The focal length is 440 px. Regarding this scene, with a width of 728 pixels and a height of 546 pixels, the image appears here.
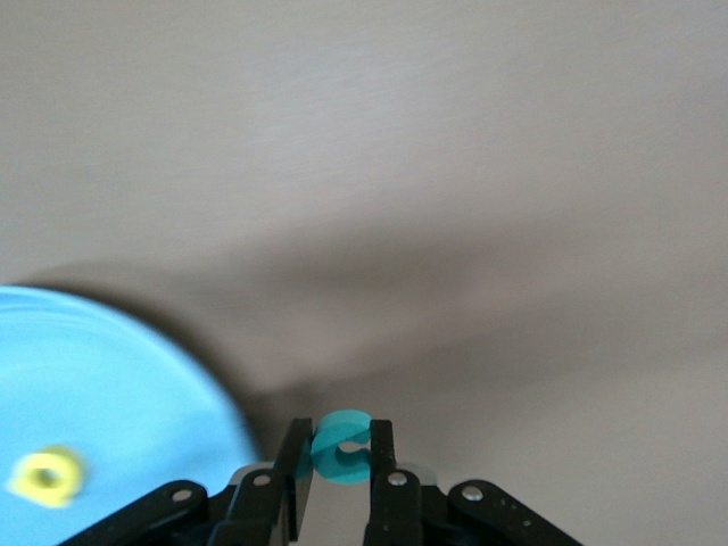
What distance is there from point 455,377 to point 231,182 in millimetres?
132

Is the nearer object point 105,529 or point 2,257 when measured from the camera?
point 105,529

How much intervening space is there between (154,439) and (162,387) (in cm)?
2.7

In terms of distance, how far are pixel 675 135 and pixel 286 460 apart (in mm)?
201

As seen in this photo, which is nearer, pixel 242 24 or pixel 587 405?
pixel 242 24

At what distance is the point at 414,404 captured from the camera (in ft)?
0.68

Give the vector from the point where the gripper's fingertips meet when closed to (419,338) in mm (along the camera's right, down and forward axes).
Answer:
(34, -35, 36)

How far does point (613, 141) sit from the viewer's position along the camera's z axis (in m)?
0.19

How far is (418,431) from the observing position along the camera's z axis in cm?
20.9

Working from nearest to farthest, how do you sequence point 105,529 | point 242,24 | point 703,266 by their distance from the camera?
point 105,529 → point 242,24 → point 703,266

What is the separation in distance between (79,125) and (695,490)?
331 mm

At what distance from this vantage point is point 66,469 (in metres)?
0.20

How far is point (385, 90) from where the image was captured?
0.589 feet

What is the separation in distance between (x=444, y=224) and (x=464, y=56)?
0.07m

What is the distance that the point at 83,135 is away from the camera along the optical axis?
17.9cm

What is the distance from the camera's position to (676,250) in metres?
0.20

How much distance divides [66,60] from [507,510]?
0.22 metres

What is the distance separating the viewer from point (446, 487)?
0.21 metres

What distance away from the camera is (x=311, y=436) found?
0.16 m

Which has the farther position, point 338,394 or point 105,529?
point 338,394

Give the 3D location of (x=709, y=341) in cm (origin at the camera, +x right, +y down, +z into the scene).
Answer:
(16.0, 3.0, 20.5)

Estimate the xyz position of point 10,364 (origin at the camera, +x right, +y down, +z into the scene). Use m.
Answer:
(-0.155, 0.038, 0.190)

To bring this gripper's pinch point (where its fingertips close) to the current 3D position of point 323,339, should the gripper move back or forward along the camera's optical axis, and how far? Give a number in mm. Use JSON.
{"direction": "forward", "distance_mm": 34}

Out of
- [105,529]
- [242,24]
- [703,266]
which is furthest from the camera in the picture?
[703,266]

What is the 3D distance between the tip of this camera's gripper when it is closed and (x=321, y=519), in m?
0.08

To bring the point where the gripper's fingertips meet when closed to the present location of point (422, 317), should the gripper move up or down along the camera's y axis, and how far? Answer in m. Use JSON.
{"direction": "up", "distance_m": 0.044}

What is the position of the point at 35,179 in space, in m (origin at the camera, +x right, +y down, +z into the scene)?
(-0.138, -0.041, 0.182)
